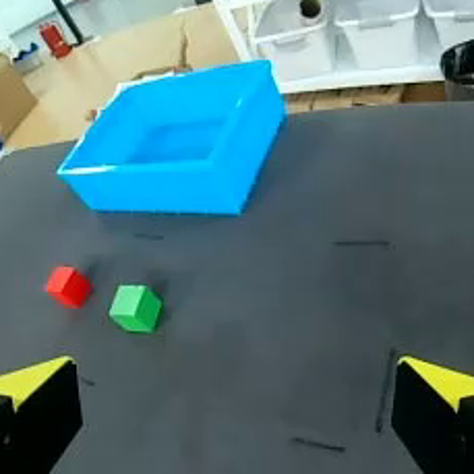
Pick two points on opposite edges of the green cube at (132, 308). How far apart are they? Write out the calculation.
True size ≈ 4.5 cm
Edge pixels: (110, 308), (162, 308)
Apparent size = 162 - 110 = 52 px
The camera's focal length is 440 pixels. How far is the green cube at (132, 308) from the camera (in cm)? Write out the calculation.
Depth = focal length × true size / apparent size = 440 × 4.5 / 52 = 38.1 cm
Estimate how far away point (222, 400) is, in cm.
29.2
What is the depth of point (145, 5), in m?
3.578
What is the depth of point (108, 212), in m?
0.505
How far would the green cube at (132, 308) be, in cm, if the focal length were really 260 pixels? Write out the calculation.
Depth = focal length × true size / apparent size = 260 × 4.5 / 52 = 22.5 cm
